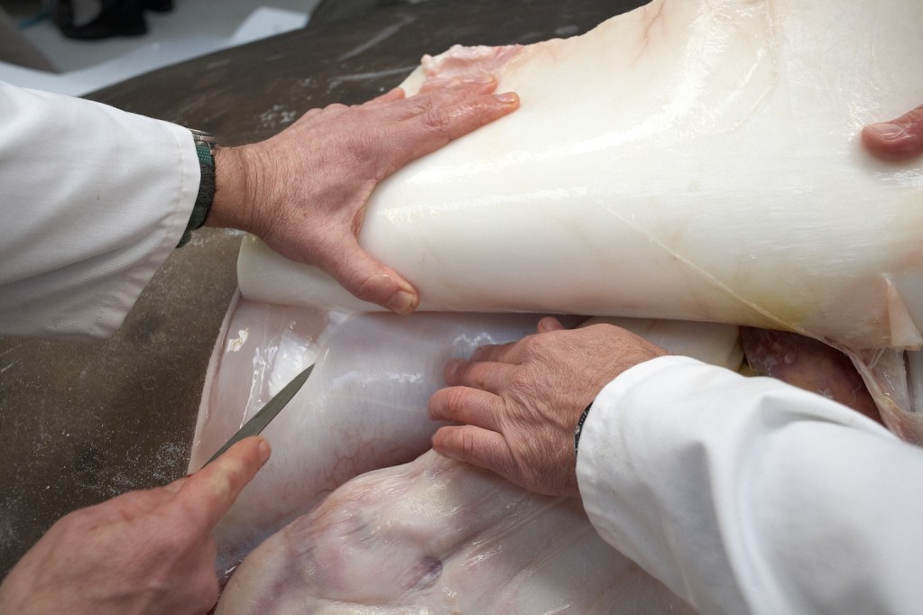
### the black watch band at (x=203, y=182) or point (x=685, y=160) nearer to camera
point (x=685, y=160)

### Given 23 centimeters, is point (x=542, y=505) nearer the camera than that? Write 1 for yes and 0 for no.
0

### Tell me the distance between the camera and point (x=731, y=337).
around 56.3 centimeters

### Can you tell how far point (x=377, y=375) is from the camera?
around 59.3 centimeters

### how far is the black watch band at (x=203, y=182) from point (x=377, y=375) in real life
around 15.0 centimeters

### Checking: how far is point (x=542, y=505) from point (x=685, y=160)?
around 19.2 centimeters

